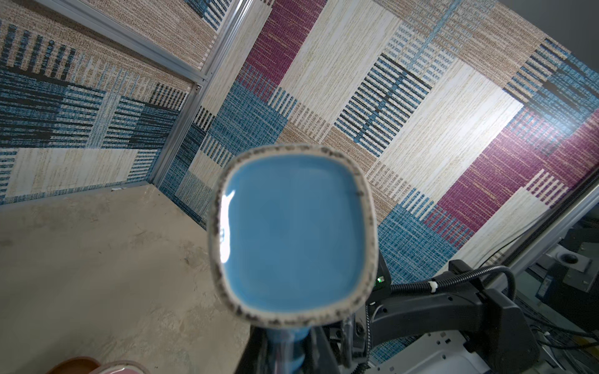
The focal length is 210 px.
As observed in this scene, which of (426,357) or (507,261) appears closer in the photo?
(426,357)

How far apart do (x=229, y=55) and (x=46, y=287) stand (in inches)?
25.85

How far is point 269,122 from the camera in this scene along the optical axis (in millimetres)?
662

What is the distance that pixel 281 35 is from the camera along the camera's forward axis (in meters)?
0.620

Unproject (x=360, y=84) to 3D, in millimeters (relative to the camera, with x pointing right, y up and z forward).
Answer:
(205, 253, 590)

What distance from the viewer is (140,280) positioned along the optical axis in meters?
0.446

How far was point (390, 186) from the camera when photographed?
24.08 inches

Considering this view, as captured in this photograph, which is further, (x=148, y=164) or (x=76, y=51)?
(x=148, y=164)

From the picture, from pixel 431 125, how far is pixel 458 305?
0.438 meters

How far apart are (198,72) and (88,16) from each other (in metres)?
0.283

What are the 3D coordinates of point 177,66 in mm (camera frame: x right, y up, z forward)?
(-286, 280, 548)

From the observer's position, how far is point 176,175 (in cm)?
76.2

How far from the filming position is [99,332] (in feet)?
1.120

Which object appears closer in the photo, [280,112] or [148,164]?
[280,112]

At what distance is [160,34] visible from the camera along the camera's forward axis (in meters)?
0.492

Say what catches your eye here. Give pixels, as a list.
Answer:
- underside (293,239)

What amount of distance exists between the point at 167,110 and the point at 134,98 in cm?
11.1

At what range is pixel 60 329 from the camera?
31.7 cm
